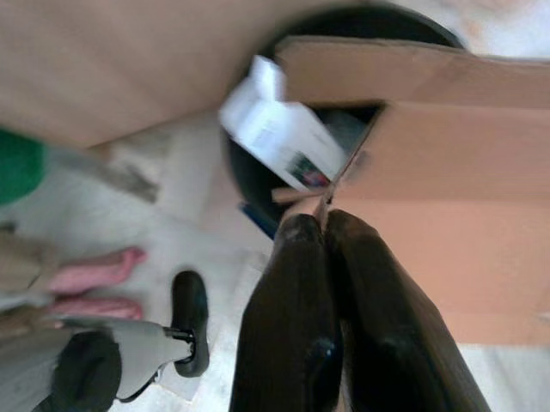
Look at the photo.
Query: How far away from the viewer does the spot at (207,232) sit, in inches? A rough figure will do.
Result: approx. 29in
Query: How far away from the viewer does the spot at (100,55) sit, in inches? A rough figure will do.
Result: approx. 17in
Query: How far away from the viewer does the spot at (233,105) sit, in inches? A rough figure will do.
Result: approx. 16in
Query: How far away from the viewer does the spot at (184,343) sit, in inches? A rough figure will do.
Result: approx. 22in
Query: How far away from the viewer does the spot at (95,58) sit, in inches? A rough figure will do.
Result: approx. 17in
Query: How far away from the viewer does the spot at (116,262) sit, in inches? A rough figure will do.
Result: approx. 28in
